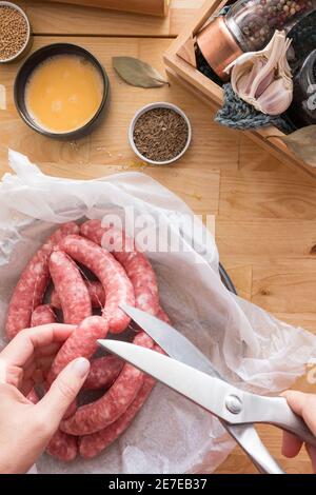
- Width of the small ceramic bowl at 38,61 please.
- 94 mm, roughly.
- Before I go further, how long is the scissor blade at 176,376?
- Looks like 127 mm.
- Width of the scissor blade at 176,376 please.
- About 23 mm.
